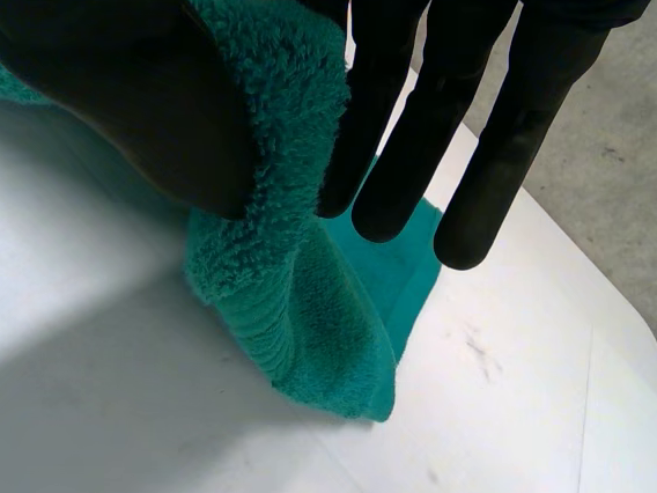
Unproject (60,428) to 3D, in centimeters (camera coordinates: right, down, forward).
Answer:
(-9.3, 6.3, 15.4)

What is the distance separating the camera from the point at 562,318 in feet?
1.492

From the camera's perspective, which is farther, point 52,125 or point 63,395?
point 52,125

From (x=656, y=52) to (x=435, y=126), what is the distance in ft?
1.799

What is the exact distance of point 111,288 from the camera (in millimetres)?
195

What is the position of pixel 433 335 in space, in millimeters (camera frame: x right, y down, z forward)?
(71, 61, 311)

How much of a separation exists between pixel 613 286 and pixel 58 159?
673 millimetres

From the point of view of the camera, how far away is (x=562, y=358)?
40.4 cm

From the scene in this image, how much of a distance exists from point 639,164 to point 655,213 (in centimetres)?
6.7

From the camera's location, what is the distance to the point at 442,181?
477 millimetres

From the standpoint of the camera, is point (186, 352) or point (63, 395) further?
point (186, 352)

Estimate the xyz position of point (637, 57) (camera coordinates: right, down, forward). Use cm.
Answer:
(35.8, -21.9, 53.1)

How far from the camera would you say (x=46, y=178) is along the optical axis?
20.7 cm

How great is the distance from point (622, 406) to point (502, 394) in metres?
0.188

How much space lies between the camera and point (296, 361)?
192mm

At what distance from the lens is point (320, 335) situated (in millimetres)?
197

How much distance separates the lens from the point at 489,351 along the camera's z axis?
34.0cm

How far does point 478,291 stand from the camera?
0.382m

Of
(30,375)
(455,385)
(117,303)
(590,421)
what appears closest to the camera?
(30,375)

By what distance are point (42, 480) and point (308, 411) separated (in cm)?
11.1

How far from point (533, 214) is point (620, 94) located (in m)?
0.171

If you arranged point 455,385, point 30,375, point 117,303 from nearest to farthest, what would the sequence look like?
1. point 30,375
2. point 117,303
3. point 455,385

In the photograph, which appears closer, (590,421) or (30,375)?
(30,375)
